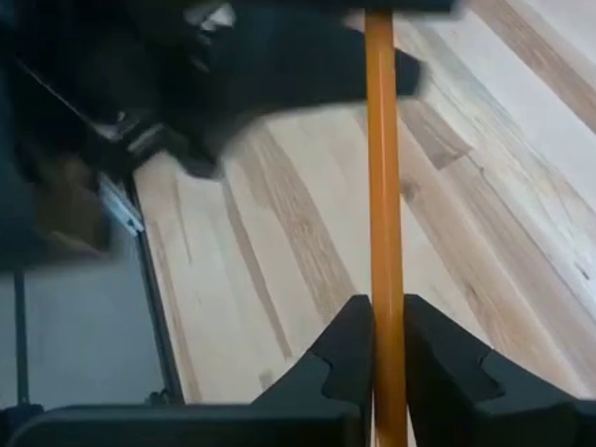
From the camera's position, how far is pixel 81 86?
13.3cm

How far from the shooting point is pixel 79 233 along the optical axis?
0.418ft

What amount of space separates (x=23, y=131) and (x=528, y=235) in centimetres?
37.1

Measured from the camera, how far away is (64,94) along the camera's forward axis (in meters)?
0.132

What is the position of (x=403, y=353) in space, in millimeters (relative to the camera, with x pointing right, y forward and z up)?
(22, 90, -27)

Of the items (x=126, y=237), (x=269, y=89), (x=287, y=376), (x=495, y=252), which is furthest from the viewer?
(x=126, y=237)

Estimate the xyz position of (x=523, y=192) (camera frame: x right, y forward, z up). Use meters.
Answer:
(0.205, 0.384, 0.028)

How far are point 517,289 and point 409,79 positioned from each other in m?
0.284

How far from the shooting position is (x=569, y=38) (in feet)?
1.349

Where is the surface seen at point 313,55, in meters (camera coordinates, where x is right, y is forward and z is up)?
(0.005, 0.147, 0.055)

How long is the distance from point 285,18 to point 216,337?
414 mm

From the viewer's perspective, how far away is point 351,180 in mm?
484

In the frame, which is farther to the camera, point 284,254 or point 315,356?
point 284,254

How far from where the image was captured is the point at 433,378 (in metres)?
0.075

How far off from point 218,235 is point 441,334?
492 mm

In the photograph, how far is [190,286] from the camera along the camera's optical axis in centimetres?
55.1

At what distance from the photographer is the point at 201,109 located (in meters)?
0.151

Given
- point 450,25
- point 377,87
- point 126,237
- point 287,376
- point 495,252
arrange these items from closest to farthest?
point 287,376 → point 377,87 → point 495,252 → point 450,25 → point 126,237

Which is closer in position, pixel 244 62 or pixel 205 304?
pixel 244 62

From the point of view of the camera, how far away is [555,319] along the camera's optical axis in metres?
0.335

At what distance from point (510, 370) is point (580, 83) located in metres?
0.429

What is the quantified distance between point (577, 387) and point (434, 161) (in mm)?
240
